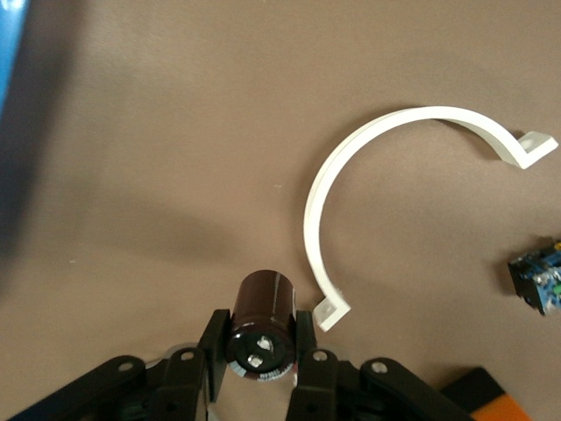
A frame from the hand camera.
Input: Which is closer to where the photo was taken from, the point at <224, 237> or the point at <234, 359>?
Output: That's the point at <234, 359>.
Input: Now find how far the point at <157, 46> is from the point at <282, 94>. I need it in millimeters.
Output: Around 83 millimetres, point to point.
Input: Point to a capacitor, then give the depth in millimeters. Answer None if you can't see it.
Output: <262, 314>, 139 millimetres
